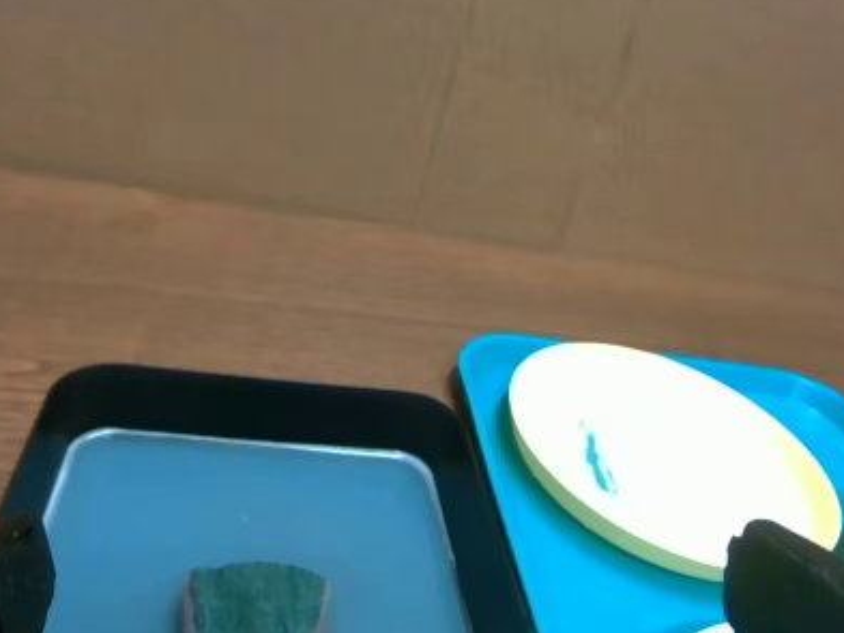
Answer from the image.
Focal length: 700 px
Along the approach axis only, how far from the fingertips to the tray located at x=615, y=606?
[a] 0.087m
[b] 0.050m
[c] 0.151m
c

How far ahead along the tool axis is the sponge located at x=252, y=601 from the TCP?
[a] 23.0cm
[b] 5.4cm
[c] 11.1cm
c

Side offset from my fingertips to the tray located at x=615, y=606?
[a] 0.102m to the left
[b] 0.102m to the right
b

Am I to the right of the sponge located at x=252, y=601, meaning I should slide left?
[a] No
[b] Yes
b

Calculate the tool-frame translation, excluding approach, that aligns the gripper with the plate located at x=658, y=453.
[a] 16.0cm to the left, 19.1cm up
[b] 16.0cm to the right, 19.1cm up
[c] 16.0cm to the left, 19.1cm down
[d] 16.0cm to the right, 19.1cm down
d

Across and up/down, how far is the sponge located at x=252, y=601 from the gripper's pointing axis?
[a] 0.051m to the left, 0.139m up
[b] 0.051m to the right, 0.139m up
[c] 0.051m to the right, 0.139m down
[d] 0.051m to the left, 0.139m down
d

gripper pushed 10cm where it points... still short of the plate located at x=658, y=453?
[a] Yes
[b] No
a

